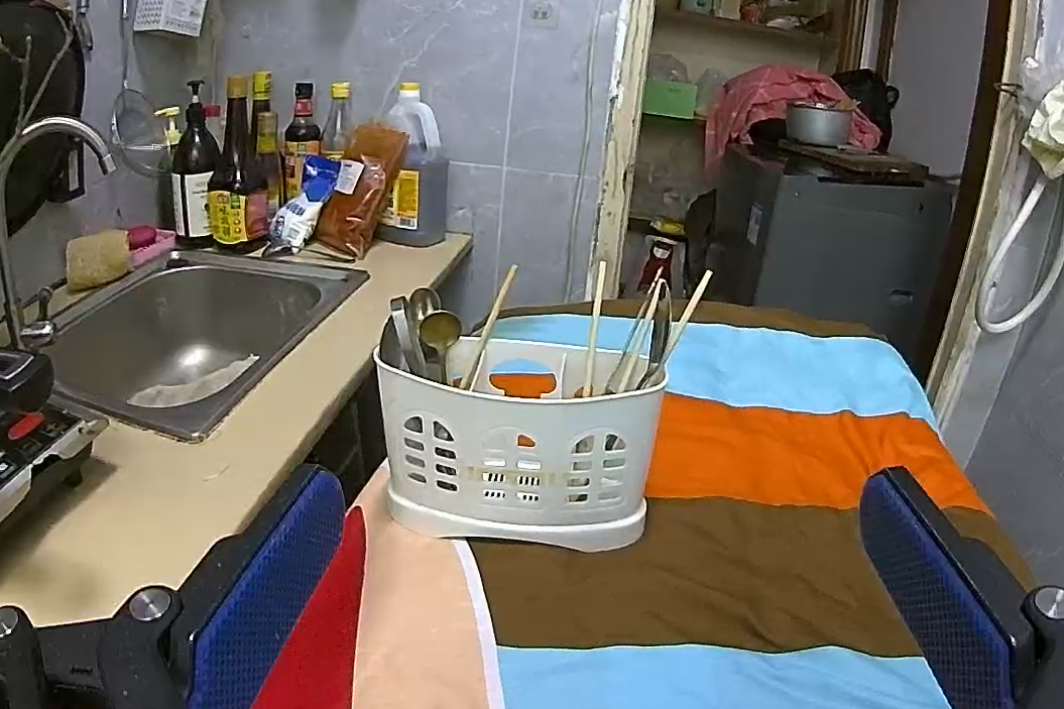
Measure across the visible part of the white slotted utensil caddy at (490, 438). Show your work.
Physical size ≈ 17.5 cm
Edges: (384, 428), (650, 455)
Size in the image = sqrt((650 - 384)^2 + (455 - 428)^2) = 267 px
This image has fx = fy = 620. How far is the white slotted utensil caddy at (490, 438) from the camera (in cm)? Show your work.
Distance = focal length * physical size / size in the image = 620 * 17.5 / 267 = 40.6 cm
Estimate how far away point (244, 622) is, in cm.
7.0
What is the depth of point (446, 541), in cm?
39.7
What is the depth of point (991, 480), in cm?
105.3
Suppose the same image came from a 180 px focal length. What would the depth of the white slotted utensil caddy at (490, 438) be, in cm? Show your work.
Distance = focal length * physical size / size in the image = 180 * 17.5 / 267 = 11.8 cm
